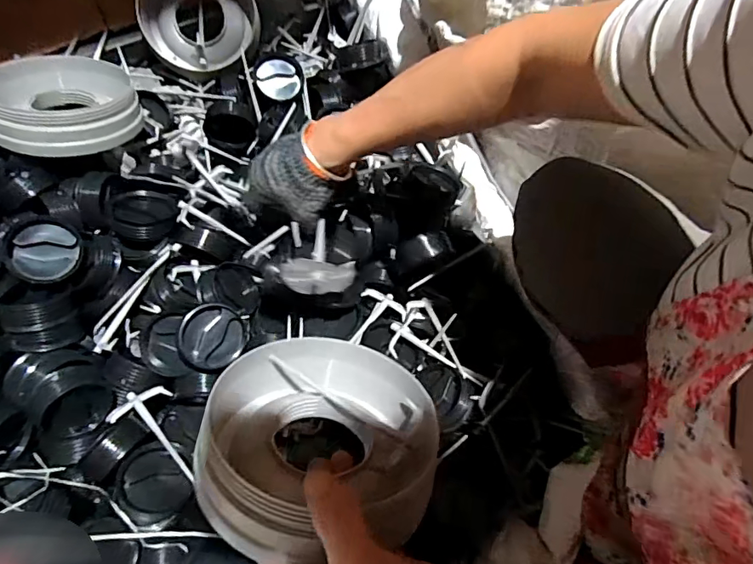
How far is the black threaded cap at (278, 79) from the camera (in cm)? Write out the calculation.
Opposite edges: (253, 78), (303, 78)
Actual size ≈ 7.2 cm
Size in the image = 303 - 253 = 50 px
Focal length ≈ 500 px
Depth = focal length · actual size / size in the image = 500 · 7.2 / 50 = 72.0 cm
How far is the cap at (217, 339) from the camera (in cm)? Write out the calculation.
Opposite edges: (176, 337), (249, 337)
Actual size ≈ 7.5 cm
Size in the image = 249 - 176 = 73 px
Depth = focal length · actual size / size in the image = 500 · 7.5 / 73 = 51.4 cm
